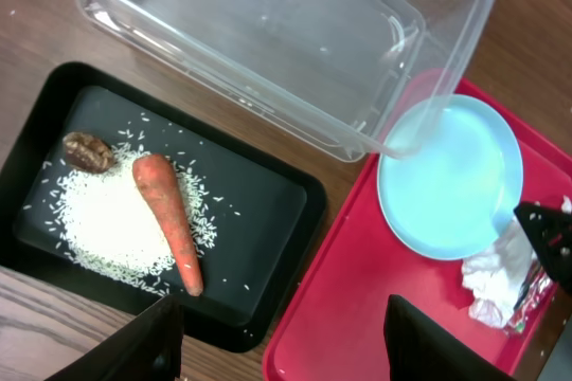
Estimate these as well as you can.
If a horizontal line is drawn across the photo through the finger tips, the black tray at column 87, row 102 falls above it.
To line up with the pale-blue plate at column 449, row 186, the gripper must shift right.
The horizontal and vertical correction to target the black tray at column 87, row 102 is 19cm to the left and 1cm up.
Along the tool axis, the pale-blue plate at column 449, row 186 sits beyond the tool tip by 29cm.
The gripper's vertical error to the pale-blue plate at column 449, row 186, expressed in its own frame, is 10cm down.
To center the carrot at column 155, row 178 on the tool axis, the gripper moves 12cm to the left and 5cm down.
